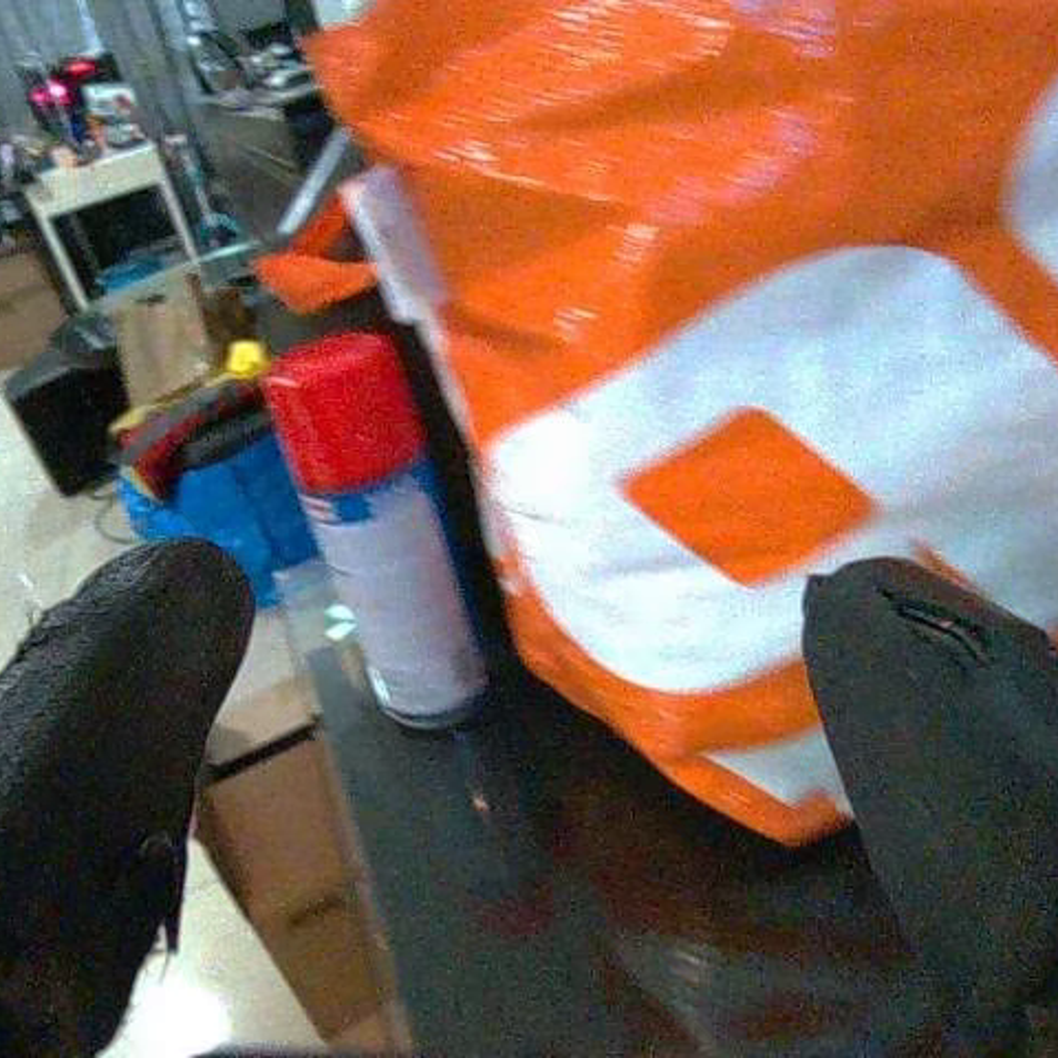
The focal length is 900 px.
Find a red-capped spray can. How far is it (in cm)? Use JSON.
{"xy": [384, 543], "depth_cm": 39.0}
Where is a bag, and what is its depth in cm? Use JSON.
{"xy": [781, 397], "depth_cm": 25.2}
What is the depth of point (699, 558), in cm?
27.7
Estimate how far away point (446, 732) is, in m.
0.446
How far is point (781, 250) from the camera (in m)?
0.234
